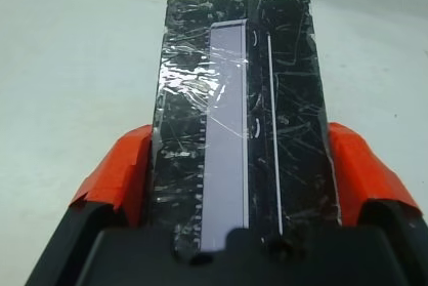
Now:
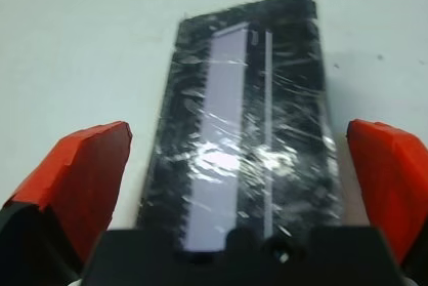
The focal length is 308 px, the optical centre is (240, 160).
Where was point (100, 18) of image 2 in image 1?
out of view
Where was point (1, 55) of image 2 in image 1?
out of view
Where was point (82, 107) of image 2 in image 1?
[84, 42]
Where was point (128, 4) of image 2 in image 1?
out of view
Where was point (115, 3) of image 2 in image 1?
out of view
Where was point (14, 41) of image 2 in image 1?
out of view
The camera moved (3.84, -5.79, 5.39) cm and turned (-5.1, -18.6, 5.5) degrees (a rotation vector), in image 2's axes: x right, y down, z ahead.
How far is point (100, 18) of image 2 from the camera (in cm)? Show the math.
In image 1: out of view, so can't triangulate
Depth by eye ≈ 19.0 cm
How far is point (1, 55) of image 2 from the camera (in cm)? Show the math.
In image 1: out of view, so can't triangulate
Depth by eye ≈ 18.5 cm
